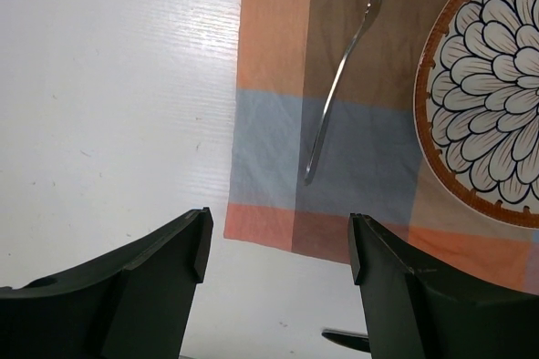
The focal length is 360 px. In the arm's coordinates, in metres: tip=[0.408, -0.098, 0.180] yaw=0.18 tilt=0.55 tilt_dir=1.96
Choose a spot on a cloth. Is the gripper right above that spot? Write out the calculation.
Cloth: pixel (303, 4)
Spot straight below the gripper: (309, 135)
Gap right in the picture ≈ -0.006 m
Gap up in the picture ≈ 0.099 m
Picture right, in the arm's axes = (cos(yaw), sin(yaw)) = (cos(0.18), sin(0.18)) = (0.984, 0.179)
Picture up, in the arm's axes = (-sin(yaw), cos(yaw)) = (-0.179, 0.984)
Move = gap right · picture right + gap up · picture up = -0.006 · (0.984, 0.179) + 0.099 · (-0.179, 0.984) = (-0.024, 0.096) m
New position = tip + move = (0.408, -0.098) + (-0.024, 0.096) = (0.384, -0.002) m
Length of the move = √((-0.024)² + 0.096²) = 0.099 m
Lined up (within 0.02 m)? 0.099 ≥ 0.02, so no
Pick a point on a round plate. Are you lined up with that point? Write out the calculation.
Round plate: pixel (499, 103)
Spot straight below the gripper: (309, 135)
Gap right in the picture ≈ 0.141 m
Gap up in the picture ≈ 0.031 m
Picture right, in the arm's axes = (cos(yaw), sin(yaw)) = (cos(0.18), sin(0.18)) = (0.984, 0.179)
Picture up, in the arm's axes = (-sin(yaw), cos(yaw)) = (-0.179, 0.984)
Move = gap right · picture right + gap up · picture up = 0.141 · (0.984, 0.179) + 0.031 · (-0.179, 0.984) = (0.133, 0.056) m
New position = tip + move = (0.408, -0.098) + (0.133, 0.056) = (0.541, -0.042) m
Length of the move = √(0.133² + 0.056²) = 0.144 m
Lined up (within 0.02 m)? 0.144 ≥ 0.02, so no
